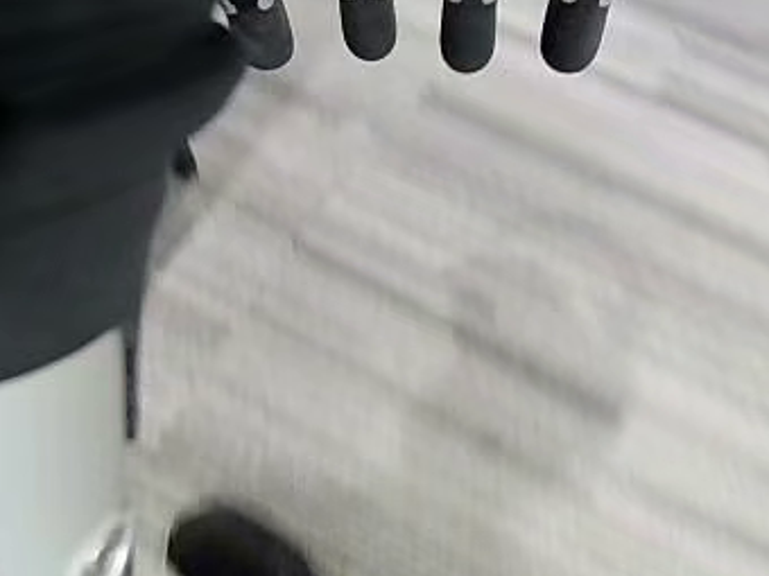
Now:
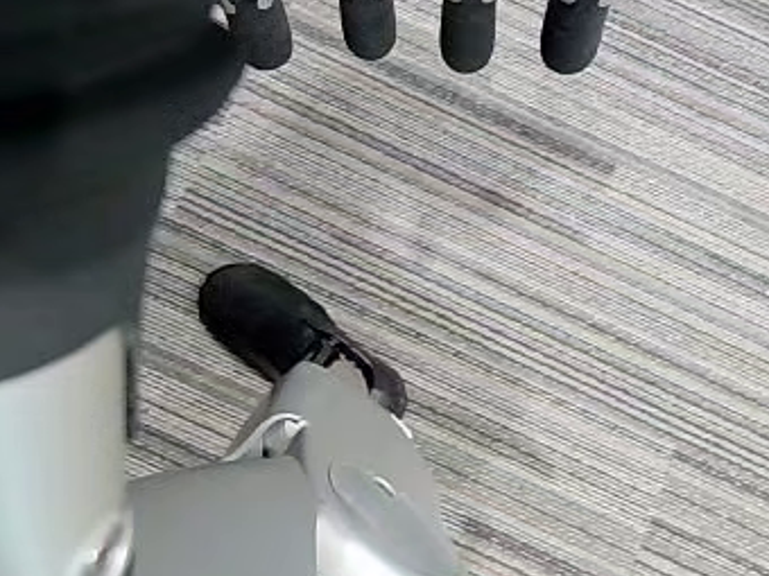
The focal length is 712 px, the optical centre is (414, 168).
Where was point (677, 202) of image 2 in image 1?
[689, 458]
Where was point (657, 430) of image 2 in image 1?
out of view
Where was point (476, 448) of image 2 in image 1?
out of view
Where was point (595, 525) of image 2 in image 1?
out of view
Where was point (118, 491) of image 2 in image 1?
on the gripper
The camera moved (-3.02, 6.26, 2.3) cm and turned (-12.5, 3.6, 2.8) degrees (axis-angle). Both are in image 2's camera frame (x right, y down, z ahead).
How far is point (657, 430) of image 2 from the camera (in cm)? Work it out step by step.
In image 1: out of view, so can't triangulate
Estimated depth: about 55.4 cm
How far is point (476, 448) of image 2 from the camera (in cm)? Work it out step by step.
In image 1: out of view, so can't triangulate
Estimated depth: about 54.0 cm
